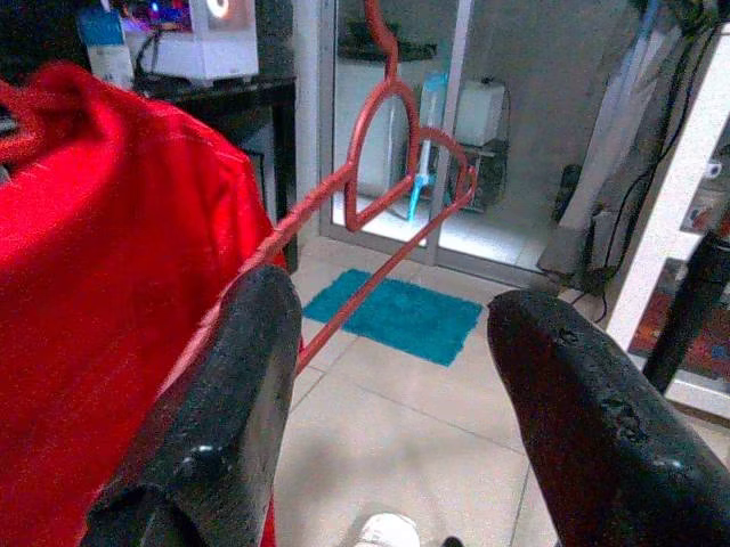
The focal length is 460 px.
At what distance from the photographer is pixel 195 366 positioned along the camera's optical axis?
66 millimetres

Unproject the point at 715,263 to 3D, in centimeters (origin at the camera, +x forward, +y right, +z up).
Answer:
(33.2, 25.5, 0.5)

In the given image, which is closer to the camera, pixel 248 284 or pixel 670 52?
pixel 248 284

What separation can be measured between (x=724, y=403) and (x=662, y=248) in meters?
0.40

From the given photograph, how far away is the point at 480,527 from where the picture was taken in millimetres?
854

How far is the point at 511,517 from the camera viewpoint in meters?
0.87

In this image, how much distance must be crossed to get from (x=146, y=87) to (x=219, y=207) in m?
0.88

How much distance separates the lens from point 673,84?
1.07 m

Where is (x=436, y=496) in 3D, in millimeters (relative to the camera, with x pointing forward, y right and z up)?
(902, 144, -444)

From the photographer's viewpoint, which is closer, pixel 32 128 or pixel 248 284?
pixel 248 284

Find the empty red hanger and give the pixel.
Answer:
[381,170]

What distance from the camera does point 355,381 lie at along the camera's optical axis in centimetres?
115.0

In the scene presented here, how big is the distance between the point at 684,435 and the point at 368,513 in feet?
3.01

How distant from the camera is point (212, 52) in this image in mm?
1053

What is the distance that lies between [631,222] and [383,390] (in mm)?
722

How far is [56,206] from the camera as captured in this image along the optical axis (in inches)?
7.50

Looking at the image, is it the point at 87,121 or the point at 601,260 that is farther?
the point at 601,260

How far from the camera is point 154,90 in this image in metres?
1.00
